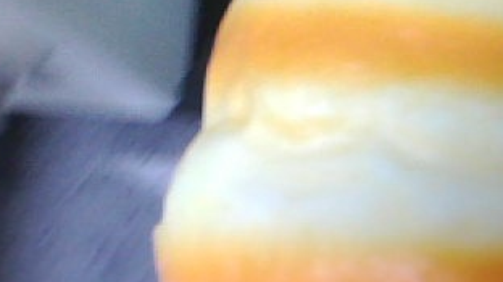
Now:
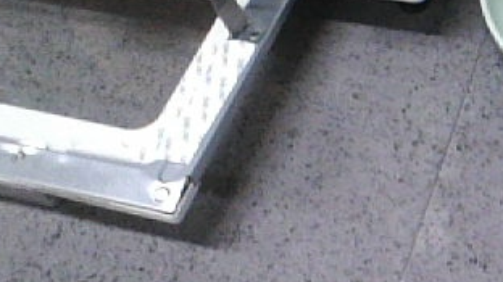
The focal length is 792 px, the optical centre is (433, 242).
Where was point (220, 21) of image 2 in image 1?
out of view
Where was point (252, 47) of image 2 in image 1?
out of view
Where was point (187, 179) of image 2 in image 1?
out of view
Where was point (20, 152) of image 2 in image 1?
out of view
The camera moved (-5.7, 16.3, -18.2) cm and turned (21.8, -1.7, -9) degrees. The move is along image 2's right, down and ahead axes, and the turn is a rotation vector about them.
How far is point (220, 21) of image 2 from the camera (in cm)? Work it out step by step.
Same point in image 1: out of view, so can't triangulate
Estimated depth ≈ 39.7 cm
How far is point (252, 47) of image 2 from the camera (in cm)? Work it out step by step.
Same point in image 1: out of view, so can't triangulate
Estimated depth ≈ 37.7 cm
